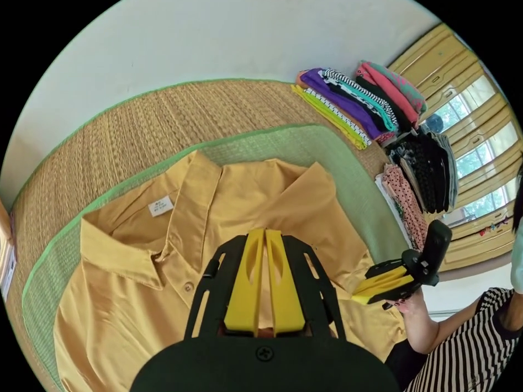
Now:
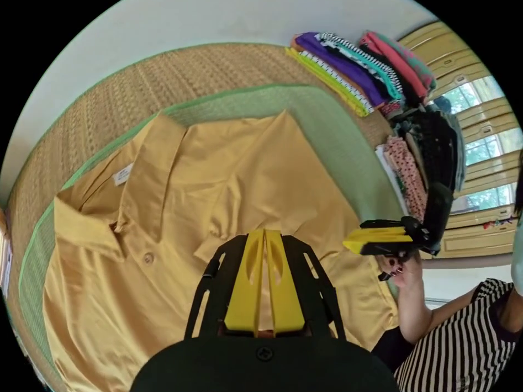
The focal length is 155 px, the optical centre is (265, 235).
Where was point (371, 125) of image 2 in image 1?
[369, 156]
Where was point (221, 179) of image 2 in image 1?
[252, 217]
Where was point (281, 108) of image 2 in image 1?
[295, 149]
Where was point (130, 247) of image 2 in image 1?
[168, 276]
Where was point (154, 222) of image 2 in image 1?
[196, 254]
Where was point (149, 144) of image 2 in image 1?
[190, 181]
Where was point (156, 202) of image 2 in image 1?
[198, 236]
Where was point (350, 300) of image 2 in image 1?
[363, 317]
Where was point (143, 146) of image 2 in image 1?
[185, 182]
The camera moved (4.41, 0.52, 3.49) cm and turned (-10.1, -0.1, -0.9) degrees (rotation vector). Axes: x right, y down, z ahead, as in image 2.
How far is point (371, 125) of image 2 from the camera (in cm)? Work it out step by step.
Same point in image 1: (369, 156)
Lens distortion: too large to triangulate
Depth ≈ 41.2 cm
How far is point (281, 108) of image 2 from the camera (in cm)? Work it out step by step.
Same point in image 1: (295, 149)
Lens distortion: too large to triangulate
Depth ≈ 26.2 cm
